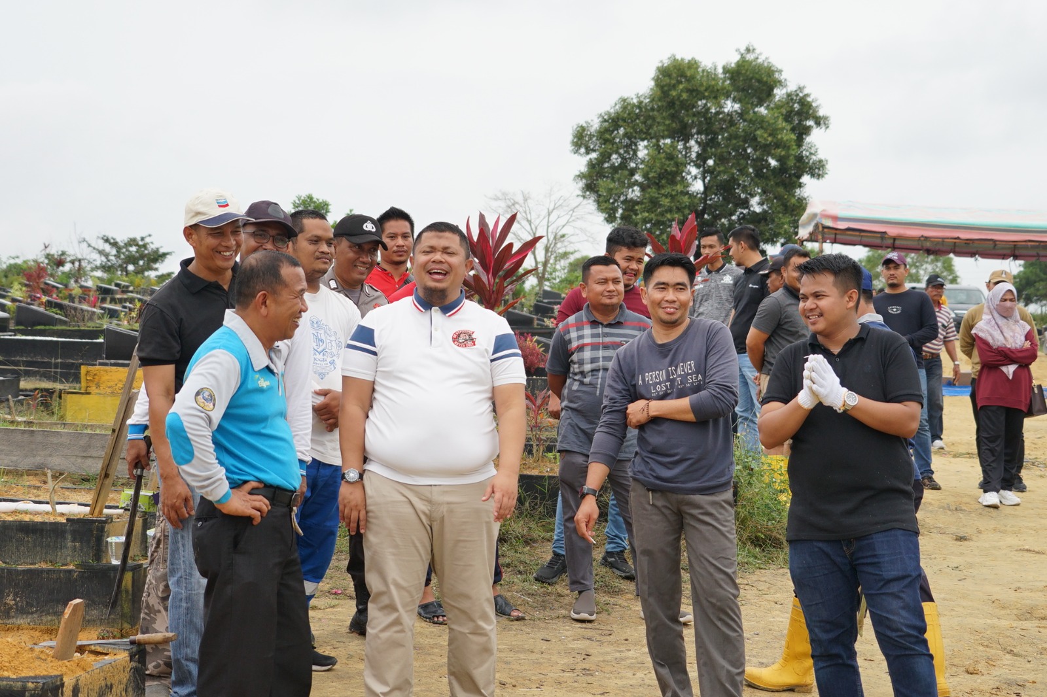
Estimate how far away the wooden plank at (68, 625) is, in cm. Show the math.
Edges: (77, 598), (62, 659)
True size ≈ 23.3 cm
Apparent size = √((77 - 62)² + (659 - 598)²) = 63 px
Focal length ≈ 900 px
Depth = focal length × true size / apparent size = 900 × 23.3 / 63 = 332.9 cm
